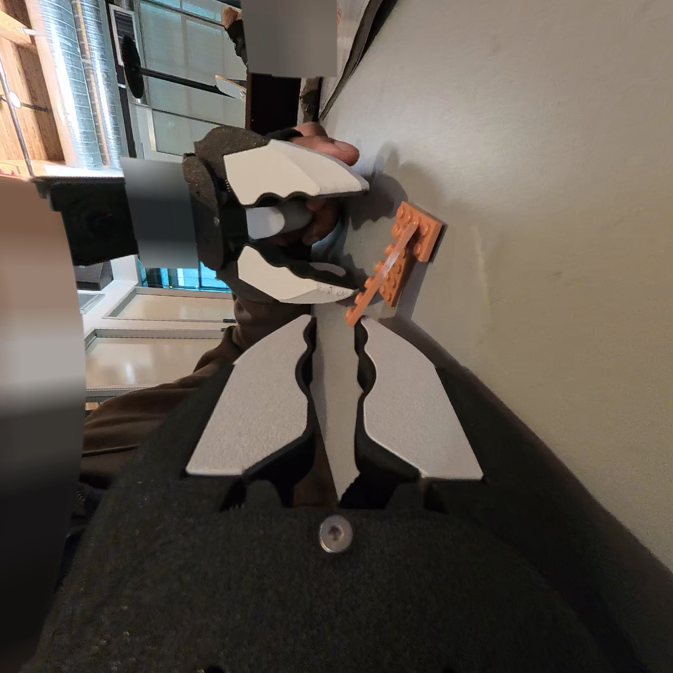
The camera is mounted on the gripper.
Prompt: How much distance lies between the point at x=409, y=482 and the point at x=512, y=77, point to point? Answer in cm. Answer in JSON.
Response: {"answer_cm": 12.0}

Prompt: Estimate how far from the lens the point at x=538, y=390 is. Answer in cm. Answer in JSON.
Response: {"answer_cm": 7.6}

Prompt: farther from camera: the point at x=380, y=354 than the point at x=6, y=62? Answer in JSON.
Response: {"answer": false}

Prompt: How far away does the point at x=290, y=111 sit from the point where this was shot? Answer in cm. Answer in JSON.
Response: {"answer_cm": 40.9}

